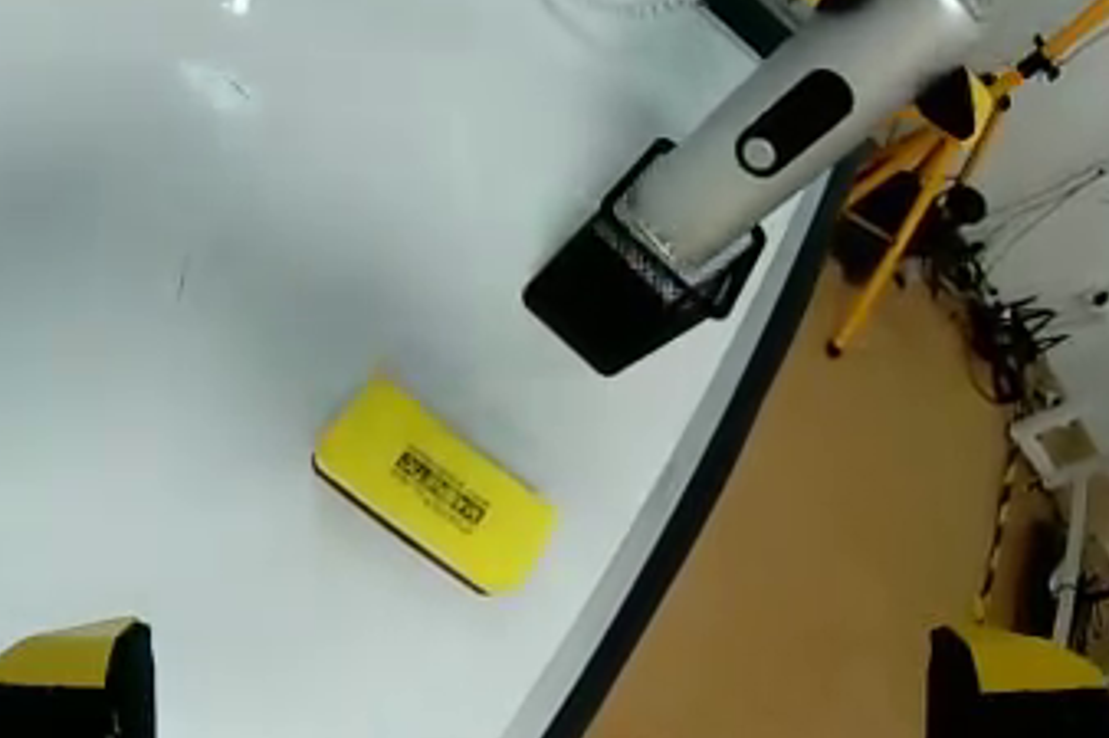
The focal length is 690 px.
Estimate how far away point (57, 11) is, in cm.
31.8
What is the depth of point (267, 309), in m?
0.319
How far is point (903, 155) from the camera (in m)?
1.670
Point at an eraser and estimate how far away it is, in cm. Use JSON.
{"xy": [431, 490], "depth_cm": 29.6}
